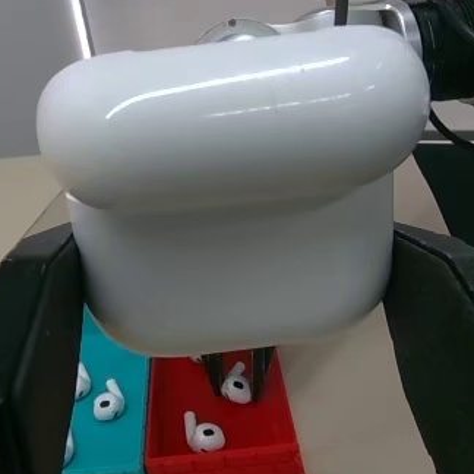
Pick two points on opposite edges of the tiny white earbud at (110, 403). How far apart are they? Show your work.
Real size: about 1.9 cm
Edge pixels: (100, 419), (119, 390)
Apparent size = sqrt((119 - 100)^2 + (419 - 390)^2) = 35 px
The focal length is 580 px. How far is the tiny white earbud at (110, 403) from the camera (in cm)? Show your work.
Depth = focal length * real size / apparent size = 580 * 1.9 / 35 = 31.5 cm
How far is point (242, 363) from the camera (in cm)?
33.0
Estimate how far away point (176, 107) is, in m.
0.072
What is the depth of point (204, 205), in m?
0.079
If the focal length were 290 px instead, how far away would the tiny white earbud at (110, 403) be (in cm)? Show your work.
Depth = focal length * real size / apparent size = 290 * 1.9 / 35 = 15.7 cm
